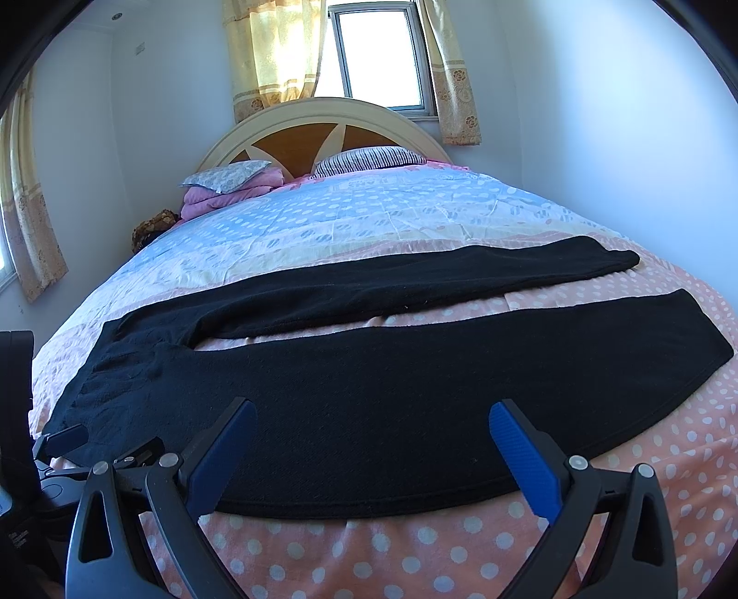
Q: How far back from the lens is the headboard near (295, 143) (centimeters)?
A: Depth: 152.8 cm.
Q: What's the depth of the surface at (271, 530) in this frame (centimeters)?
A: It's 10.6 cm away.
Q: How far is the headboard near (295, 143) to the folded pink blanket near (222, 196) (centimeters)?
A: approx 65.1 cm
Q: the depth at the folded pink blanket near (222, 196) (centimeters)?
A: Approximately 121.4 cm.
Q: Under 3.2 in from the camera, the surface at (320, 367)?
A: Nope.
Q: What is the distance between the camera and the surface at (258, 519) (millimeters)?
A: That's 111 mm.
